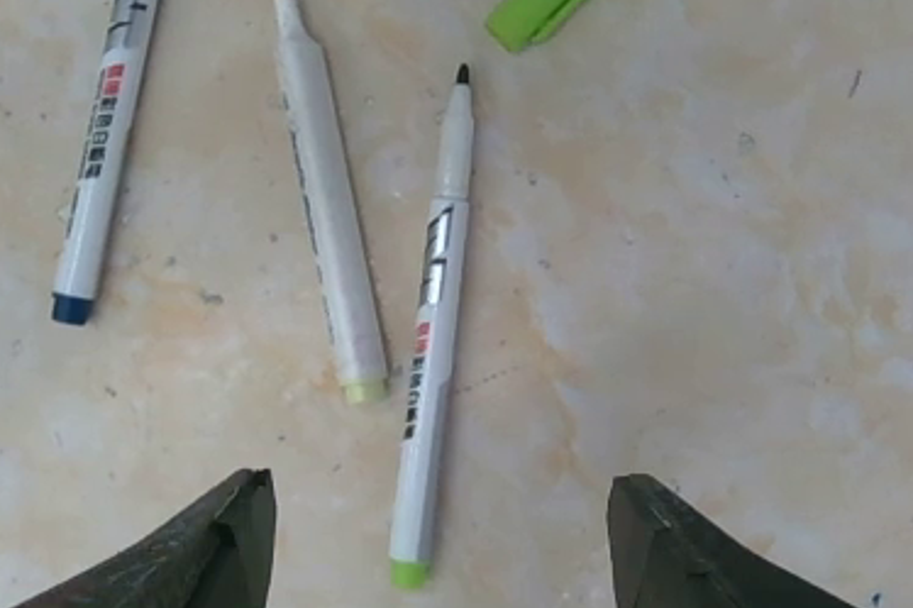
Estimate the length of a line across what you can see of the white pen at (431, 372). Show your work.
True size ≈ 13.4 cm
Edge pixels: (406, 588), (467, 66)
Size in pixels = √((467 - 406)² + (588 - 66)²) = 526 px
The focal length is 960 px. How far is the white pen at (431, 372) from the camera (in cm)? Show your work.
Depth = focal length × true size / size in pixels = 960 × 13.4 / 526 = 24.5 cm
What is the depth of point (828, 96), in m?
0.242
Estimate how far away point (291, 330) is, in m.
0.253
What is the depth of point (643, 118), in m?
0.245
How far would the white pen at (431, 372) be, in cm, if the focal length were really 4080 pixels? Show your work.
Depth = focal length × true size / size in pixels = 4080 × 13.4 / 526 = 103.9 cm
